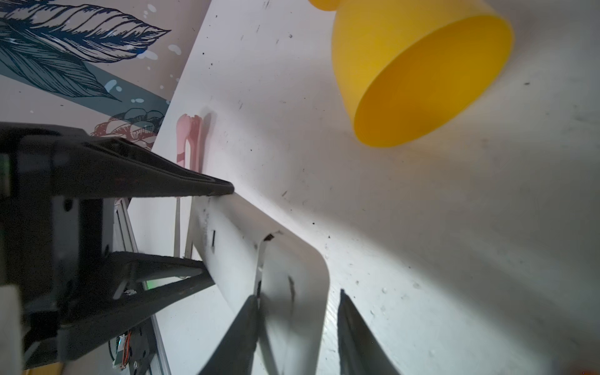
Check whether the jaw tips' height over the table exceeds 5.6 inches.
No.
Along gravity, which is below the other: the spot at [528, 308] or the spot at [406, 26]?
The spot at [528, 308].
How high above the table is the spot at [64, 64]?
Approximately 6.5 inches.
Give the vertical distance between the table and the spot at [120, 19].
Approximately 4.5 inches.
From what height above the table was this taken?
Approximately 6.6 inches.
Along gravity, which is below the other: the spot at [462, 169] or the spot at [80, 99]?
The spot at [462, 169].
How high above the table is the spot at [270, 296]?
Approximately 3.8 inches.
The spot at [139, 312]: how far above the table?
Approximately 4.6 inches.
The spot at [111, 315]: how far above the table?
Approximately 5.0 inches.
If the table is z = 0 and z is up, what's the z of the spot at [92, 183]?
Approximately 5.9 inches.
